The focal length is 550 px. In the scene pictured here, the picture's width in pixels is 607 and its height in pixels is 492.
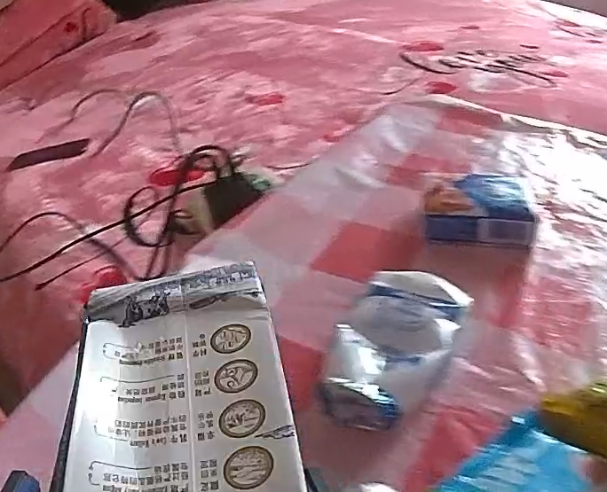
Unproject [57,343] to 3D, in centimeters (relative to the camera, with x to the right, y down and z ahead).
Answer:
(-21.9, 8.5, 44.9)

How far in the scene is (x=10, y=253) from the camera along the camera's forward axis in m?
0.584

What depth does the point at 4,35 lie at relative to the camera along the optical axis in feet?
4.497

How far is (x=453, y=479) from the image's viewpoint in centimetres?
18.5

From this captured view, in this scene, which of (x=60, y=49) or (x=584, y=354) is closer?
(x=584, y=354)

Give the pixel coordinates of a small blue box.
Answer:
(477, 211)

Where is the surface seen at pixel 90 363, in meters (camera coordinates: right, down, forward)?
(-0.054, 0.029, 0.130)

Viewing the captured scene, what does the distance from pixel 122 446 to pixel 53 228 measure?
558 mm

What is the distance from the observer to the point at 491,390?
24.0 centimetres

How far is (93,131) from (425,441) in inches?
33.19

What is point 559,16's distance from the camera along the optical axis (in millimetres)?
1368

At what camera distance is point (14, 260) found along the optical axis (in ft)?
1.867

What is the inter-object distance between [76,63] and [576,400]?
1546 mm

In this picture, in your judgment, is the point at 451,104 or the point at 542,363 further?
the point at 451,104

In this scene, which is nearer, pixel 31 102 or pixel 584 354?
pixel 584 354

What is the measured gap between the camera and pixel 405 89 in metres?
0.834

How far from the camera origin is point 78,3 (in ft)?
5.093

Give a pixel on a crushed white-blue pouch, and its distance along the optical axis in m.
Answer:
(389, 353), 0.238 m

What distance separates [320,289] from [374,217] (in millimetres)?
81
